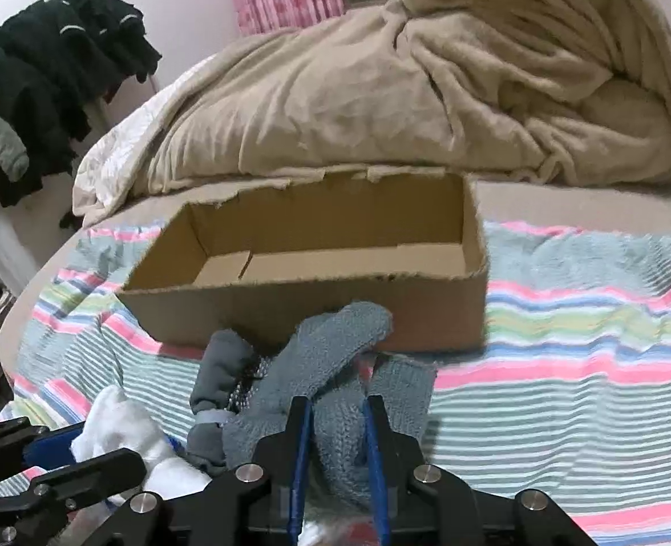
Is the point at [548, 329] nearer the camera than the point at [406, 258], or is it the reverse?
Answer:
the point at [548, 329]
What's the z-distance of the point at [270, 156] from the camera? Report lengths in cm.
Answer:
51.7 cm
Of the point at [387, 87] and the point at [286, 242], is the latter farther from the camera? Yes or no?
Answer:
no
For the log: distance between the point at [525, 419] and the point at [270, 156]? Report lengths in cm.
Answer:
48.7 cm
